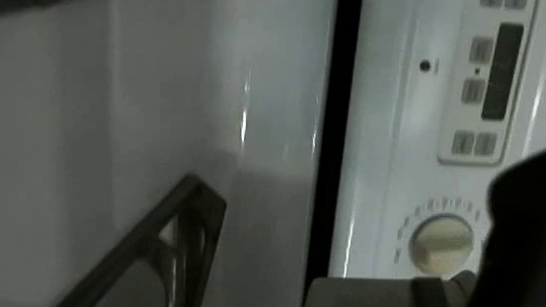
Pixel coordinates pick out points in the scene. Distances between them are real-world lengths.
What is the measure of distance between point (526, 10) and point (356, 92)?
0.439 feet

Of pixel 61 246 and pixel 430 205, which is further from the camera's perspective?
pixel 430 205

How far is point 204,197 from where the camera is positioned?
0.529 m

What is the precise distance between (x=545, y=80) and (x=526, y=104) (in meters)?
0.022

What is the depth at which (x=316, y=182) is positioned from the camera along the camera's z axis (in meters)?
0.592

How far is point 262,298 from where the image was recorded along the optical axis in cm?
63.1

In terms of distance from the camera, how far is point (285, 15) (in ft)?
1.845

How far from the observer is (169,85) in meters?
0.470

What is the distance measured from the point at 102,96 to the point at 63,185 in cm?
5.3

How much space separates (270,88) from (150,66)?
0.155 m

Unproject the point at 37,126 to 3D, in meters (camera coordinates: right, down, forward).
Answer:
(-0.096, -0.010, 0.316)

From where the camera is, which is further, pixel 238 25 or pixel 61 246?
pixel 238 25

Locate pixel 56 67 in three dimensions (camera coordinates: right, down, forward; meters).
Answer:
(-0.091, -0.035, 0.327)

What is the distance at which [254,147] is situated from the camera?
0.588 metres

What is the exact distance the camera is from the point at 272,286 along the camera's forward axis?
2.054 feet

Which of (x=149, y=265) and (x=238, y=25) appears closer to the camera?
(x=149, y=265)

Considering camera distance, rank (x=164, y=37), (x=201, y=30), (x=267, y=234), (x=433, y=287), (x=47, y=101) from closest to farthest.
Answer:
(x=433, y=287)
(x=47, y=101)
(x=164, y=37)
(x=201, y=30)
(x=267, y=234)

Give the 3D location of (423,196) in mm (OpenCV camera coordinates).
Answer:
(116, 33, 551)

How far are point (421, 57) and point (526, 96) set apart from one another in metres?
0.087

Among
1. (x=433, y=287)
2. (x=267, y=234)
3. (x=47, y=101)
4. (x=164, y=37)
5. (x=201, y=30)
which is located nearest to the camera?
(x=433, y=287)

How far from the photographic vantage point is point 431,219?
1.825ft

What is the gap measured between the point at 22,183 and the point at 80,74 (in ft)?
0.209

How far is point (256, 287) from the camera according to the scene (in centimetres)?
62.9
